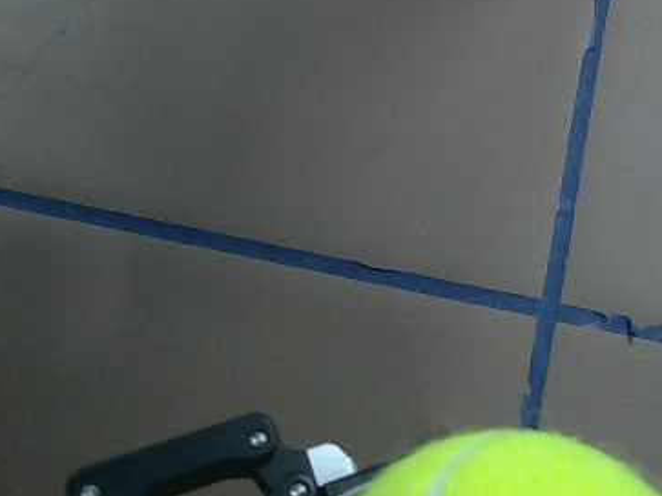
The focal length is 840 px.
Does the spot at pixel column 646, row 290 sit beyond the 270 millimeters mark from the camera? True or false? True.
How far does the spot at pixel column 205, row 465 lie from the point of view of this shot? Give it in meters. 0.253 meters.
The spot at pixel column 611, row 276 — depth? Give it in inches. 17.4 inches.
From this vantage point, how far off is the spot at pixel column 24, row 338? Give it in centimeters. 48.2 centimeters.
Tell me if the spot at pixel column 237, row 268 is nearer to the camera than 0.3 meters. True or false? False.
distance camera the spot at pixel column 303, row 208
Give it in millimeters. 481 millimeters.
